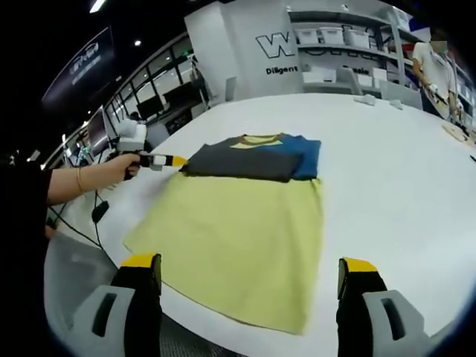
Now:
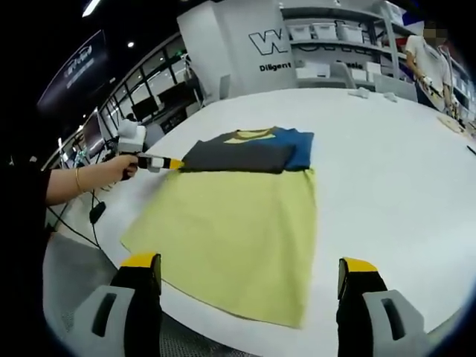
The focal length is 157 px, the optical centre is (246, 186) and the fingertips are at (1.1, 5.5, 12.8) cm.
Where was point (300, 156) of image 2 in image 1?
[307, 165]
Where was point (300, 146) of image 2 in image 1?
[307, 155]
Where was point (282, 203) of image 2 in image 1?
[289, 212]
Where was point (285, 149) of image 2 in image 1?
[292, 157]
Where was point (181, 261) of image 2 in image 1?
[184, 265]
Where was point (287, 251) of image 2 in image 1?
[293, 258]
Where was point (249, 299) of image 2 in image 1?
[252, 304]
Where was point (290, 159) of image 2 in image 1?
[297, 168]
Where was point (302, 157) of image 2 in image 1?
[309, 166]
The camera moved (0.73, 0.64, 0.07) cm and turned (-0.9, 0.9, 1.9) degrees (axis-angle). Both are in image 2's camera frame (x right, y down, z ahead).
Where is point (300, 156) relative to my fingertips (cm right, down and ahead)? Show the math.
Match in image 1: (307, 165)
Lens distortion: small
Corrected for the turn = (307, 165) rotated by (0.9, -0.9, -1.9) degrees = (304, 161)
Shift in y = 161 - 156 = 5 px, too small to triangulate
Depth ~ 29.4 cm
Right of the camera ~ 10.6 cm
Down from the camera ~ -5.9 cm
From the fingertips = (right, down, depth) - fingertips = (10.6, -5.9, 29.4) - (1.1, 5.5, 12.8) = (9.5, -11.4, 16.6) cm
Between the fingers? no
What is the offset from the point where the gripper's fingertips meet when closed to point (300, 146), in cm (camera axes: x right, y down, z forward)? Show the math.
Match in image 1: (307, 155)
Lens distortion: small
Corrected for the turn = (307, 155) rotated by (0.9, -0.9, -1.9) degrees = (303, 151)
Shift in y = 151 - 146 = 5 px, too small to triangulate
Depth ~ 31.9 cm
Right of the camera ~ 11.6 cm
Down from the camera ~ -8.6 cm
From the fingertips = (right, down, depth) - fingertips = (11.6, -8.6, 31.9) - (1.1, 5.5, 12.8) = (10.5, -14.1, 19.1) cm
Between the fingers? no
